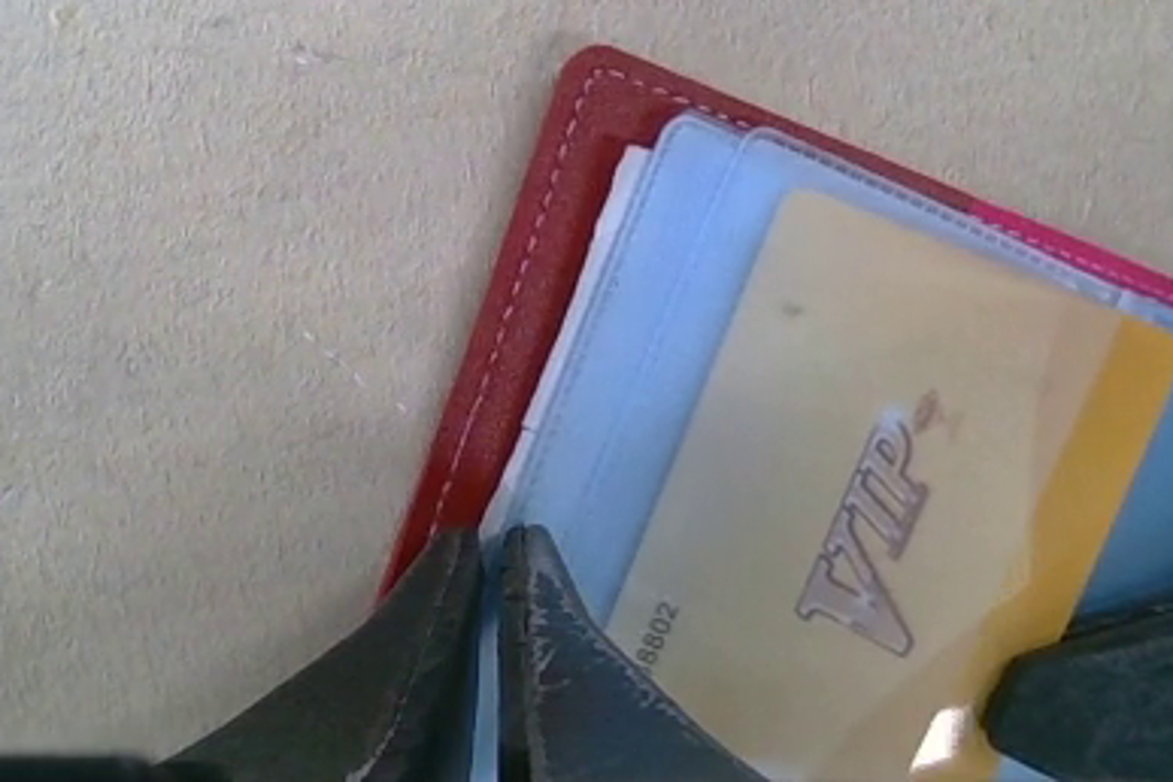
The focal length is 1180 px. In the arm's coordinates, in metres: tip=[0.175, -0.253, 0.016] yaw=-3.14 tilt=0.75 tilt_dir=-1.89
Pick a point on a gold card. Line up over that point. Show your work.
Gold card: at (919, 428)
Spot straight below the gripper: (475, 538)
Gap right in the image ≈ 0.055 m
Gap up in the image ≈ 0.015 m
Image right, in the arm's axes = (cos(yaw), sin(yaw)) = (cos(-3.14), sin(-3.14)) = (-1.000, -0.002)
Image up, in the arm's axes = (-sin(yaw), cos(yaw)) = (0.002, -1.000)
Move = gap right × image right + gap up × image up = 0.055 × (-1.000, -0.002) + 0.015 × (0.002, -1.000) = (-0.055, -0.015) m
Target = tip + move = (0.175, -0.253) + (-0.055, -0.015) = (0.120, -0.268) m
Distance to move = √((-0.055)² + (-0.015)²) = 0.057 m
Lined up before the move (within 0.02 m)? 0.057 ≥ 0.02, so no
